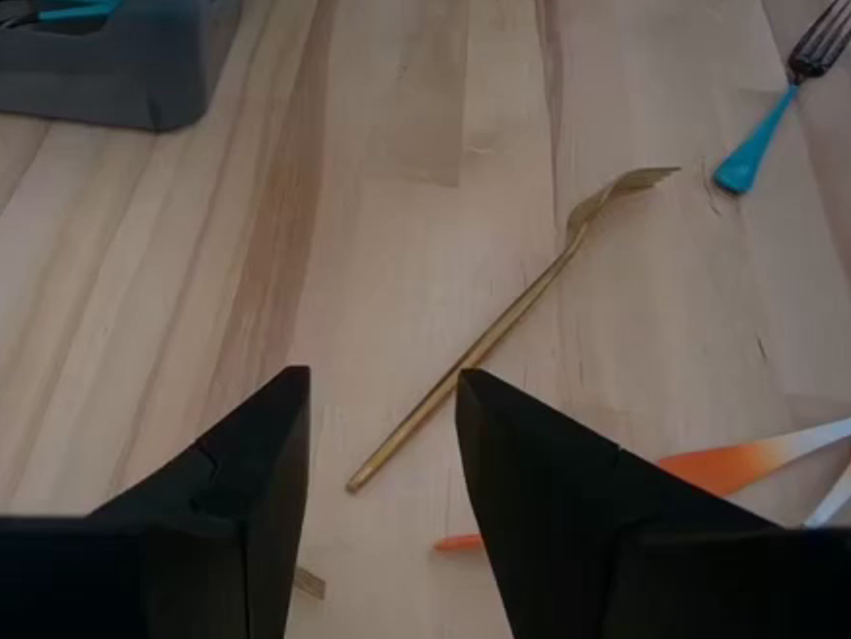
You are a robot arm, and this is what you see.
**Question:** Reading the photo left to right like a line of English text, do you come to the orange forks near column 801, row 449 after or before the photo's centre?
1) before
2) after
**Answer:** 2

**Question:** If you scatter-plot the objects' pixel coordinates on matplotlib's default y-up axes without inverting them, which of the gold fork near column 517, row 310 or the orange forks near column 801, row 449 is plotted higher?
1) the orange forks
2) the gold fork
**Answer:** 1

**Question:** Reading this photo left to right like a line of text, which comes first, the orange forks near column 801, row 449 or the gold fork near column 517, row 310?
1) the gold fork
2) the orange forks
**Answer:** 1

**Question:** Compared with the gold fork near column 517, row 310, does the orange forks near column 801, row 449 have more room between it and the photo's top edge?
1) yes
2) no
**Answer:** 1

